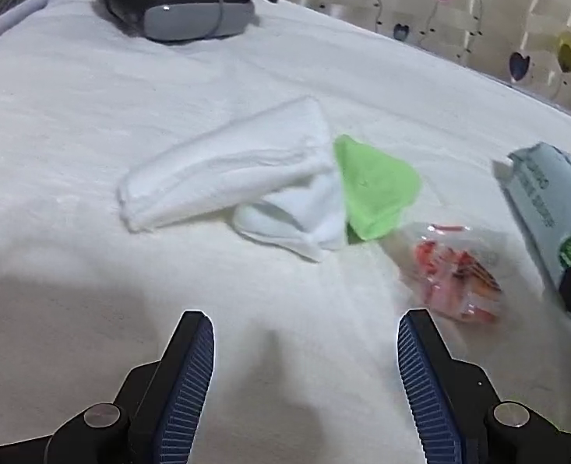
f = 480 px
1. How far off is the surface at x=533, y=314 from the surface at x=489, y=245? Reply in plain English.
Around 0.058 m.
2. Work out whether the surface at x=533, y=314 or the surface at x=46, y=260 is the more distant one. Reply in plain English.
The surface at x=533, y=314 lies farther out.
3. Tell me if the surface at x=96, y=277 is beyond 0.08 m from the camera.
yes
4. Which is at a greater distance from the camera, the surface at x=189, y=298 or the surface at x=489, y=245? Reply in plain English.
The surface at x=489, y=245, by depth.
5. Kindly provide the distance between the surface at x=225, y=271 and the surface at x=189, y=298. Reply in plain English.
roughly 0.024 m
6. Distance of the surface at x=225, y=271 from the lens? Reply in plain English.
It's 0.224 m away.
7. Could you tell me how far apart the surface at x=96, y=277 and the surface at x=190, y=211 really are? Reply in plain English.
About 0.052 m, straight-line.
